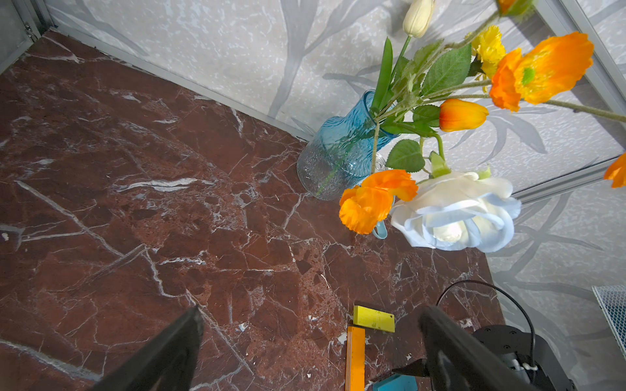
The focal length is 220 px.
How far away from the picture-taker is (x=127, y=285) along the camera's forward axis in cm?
27.0

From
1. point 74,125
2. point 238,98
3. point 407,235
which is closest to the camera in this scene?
point 407,235

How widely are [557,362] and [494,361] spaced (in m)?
0.301

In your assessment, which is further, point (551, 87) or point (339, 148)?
point (339, 148)

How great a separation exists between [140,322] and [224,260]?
11.4 centimetres

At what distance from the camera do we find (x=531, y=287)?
65.9cm

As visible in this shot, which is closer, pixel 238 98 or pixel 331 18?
pixel 331 18

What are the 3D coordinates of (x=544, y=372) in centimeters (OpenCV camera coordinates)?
(23.6, 16.9, 22.1)

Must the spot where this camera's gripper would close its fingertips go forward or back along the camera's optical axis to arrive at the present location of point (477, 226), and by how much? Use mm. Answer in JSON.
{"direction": "forward", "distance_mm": 65}

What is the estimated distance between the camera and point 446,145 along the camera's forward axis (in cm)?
57.0

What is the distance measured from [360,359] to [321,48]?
499 millimetres

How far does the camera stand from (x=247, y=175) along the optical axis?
406mm

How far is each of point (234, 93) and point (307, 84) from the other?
15.8 centimetres

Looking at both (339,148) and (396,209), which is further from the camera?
(339,148)

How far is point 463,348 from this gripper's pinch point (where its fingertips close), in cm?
5.5

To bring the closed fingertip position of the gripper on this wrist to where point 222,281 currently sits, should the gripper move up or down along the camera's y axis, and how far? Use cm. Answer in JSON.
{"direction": "down", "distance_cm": 6.8}

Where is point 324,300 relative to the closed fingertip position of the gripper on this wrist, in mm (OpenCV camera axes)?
(23, 124, 290)

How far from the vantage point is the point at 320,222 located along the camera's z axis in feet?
1.453

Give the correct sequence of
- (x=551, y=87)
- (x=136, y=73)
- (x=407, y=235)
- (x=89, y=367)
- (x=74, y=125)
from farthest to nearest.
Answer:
(x=136, y=73) → (x=74, y=125) → (x=89, y=367) → (x=407, y=235) → (x=551, y=87)

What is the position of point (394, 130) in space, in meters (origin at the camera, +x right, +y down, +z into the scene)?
(0.121, -0.087, 0.317)

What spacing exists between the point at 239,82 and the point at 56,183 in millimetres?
315

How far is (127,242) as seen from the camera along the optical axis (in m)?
0.286

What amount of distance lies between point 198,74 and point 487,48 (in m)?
0.470

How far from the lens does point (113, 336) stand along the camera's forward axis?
0.248m

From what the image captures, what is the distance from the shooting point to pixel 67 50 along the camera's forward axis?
1.105ft

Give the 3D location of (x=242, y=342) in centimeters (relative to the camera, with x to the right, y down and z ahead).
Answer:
(-9.6, 19.3, 30.5)

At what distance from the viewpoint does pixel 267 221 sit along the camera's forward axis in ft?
1.283
